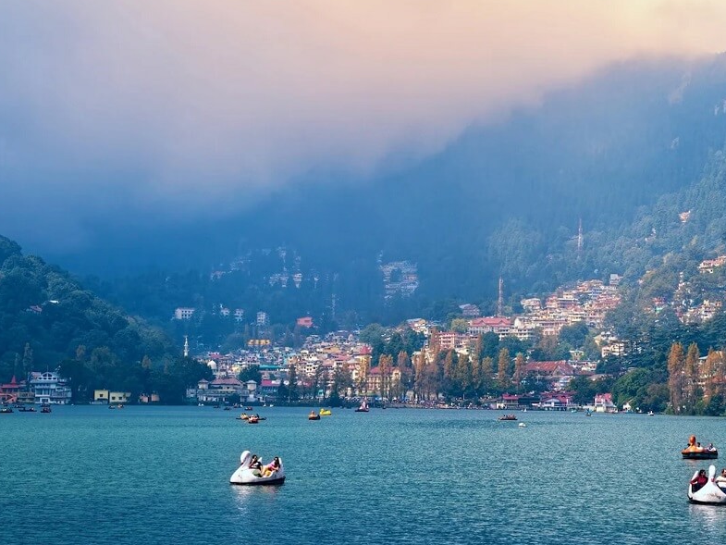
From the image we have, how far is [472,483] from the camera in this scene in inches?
2544

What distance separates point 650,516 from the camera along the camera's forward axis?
49.8 metres

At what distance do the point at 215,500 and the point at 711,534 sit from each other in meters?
24.2

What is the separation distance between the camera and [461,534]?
44.7 m

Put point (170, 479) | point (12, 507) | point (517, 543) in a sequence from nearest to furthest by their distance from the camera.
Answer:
point (517, 543)
point (12, 507)
point (170, 479)

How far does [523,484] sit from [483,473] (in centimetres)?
757

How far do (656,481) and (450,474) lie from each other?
12.7 meters

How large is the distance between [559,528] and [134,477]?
99.3 feet

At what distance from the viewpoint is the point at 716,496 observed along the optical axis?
52.7m

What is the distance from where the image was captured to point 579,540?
43.1 metres

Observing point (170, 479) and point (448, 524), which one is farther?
point (170, 479)

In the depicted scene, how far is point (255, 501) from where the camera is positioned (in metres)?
54.7

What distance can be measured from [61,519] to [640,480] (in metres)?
35.0

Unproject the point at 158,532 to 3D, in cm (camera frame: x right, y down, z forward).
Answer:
(-820, 1044, 4467)

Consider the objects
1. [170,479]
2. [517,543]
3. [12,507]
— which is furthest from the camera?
[170,479]

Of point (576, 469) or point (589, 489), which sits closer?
point (589, 489)

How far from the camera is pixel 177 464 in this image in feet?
257

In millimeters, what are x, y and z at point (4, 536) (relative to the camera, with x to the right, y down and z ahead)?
(-13996, 10288, 43440)

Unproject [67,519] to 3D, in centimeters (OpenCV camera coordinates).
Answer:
(-1282, 1071, 4825)

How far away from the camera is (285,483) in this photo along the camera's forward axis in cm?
6397

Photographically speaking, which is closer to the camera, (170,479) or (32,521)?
(32,521)

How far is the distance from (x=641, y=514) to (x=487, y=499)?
8.66 metres

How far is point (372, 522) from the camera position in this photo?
47.9 meters
